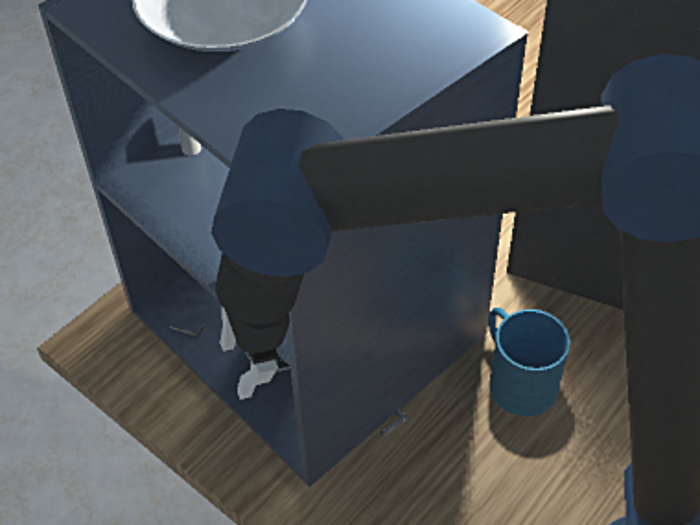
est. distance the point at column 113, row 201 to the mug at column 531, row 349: 0.54 m
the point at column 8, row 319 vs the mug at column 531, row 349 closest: The mug at column 531, row 349
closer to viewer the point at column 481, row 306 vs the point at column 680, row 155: The point at column 680, row 155
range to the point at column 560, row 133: 0.65 m
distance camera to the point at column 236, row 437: 1.27 m
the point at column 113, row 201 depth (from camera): 1.17 m
